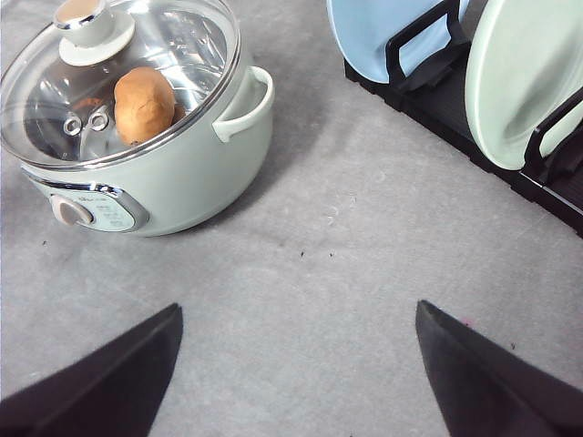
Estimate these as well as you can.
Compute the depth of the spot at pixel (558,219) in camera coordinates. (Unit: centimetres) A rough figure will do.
38
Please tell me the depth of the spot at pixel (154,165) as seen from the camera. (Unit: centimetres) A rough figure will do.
34
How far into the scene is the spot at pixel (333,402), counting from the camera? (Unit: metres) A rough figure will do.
0.34
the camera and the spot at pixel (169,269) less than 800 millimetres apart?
Yes.
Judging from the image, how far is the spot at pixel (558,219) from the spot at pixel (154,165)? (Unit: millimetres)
363
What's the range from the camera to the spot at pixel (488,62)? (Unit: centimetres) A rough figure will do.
31
